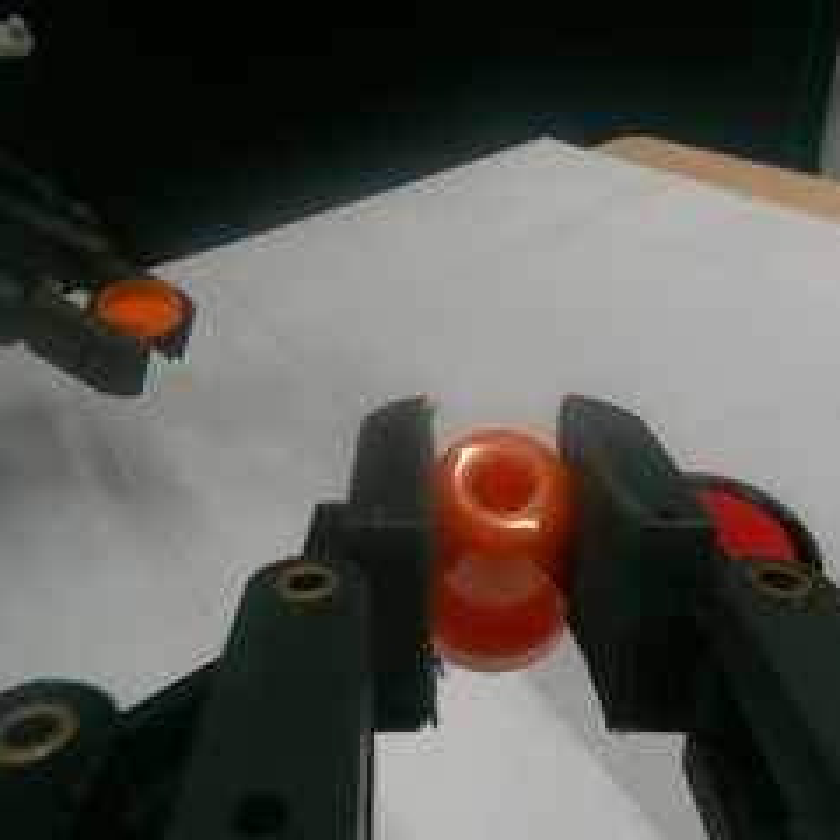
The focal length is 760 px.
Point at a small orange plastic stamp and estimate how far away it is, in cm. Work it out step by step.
Position in the image: (505, 488)
Edges: (500, 670), (507, 432)
Size in the image = √((507 - 500)² + (670 - 432)²) = 238 px
Physical size ≈ 3.0 cm
Depth = focal length · physical size / size in the image = 760 · 3.0 / 238 = 9.6 cm
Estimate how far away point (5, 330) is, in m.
0.24
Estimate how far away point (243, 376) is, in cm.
37.2
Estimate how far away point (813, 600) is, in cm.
6.5
